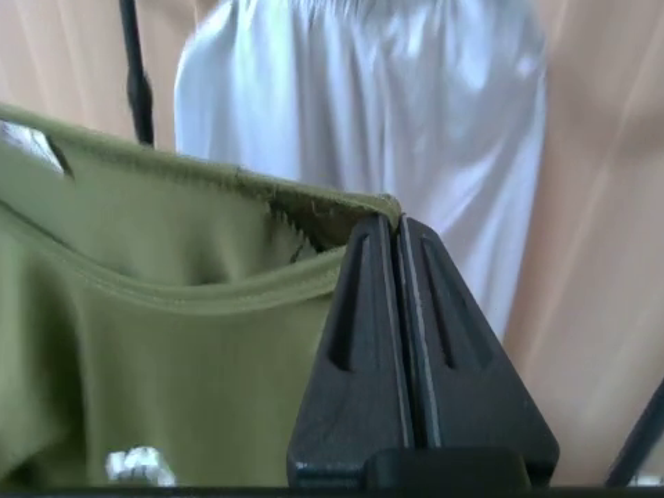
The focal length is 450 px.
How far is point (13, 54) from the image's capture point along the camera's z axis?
873 mm

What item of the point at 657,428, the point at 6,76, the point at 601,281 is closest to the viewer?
the point at 657,428

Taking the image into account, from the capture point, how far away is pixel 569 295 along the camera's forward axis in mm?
603

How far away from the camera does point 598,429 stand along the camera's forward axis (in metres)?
0.673

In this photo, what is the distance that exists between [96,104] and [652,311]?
0.943 m

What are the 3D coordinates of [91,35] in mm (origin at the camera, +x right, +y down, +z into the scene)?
(-392, -351, 754)

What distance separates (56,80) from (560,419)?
3.512ft

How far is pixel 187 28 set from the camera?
0.672m

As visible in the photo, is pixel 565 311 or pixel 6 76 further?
pixel 6 76

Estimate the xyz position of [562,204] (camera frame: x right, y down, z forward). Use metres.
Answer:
(0.295, -0.057, 0.553)

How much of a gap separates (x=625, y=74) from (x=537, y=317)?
0.344 m

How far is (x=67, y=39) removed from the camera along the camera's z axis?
0.788 meters

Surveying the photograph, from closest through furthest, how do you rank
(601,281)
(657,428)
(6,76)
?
(657,428) < (601,281) < (6,76)

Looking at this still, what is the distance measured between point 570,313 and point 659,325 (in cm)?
10.7

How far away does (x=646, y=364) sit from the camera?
58.3 cm

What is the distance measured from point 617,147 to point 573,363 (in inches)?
12.91

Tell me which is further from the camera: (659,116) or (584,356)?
(584,356)

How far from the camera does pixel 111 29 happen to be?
739 millimetres

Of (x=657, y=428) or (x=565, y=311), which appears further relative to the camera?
(x=565, y=311)

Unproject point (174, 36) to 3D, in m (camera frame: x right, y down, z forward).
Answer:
(-0.231, -0.315, 0.676)

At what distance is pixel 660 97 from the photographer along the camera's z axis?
1.479 feet

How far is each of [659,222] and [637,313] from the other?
13.2cm

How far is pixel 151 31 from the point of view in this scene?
0.695 metres
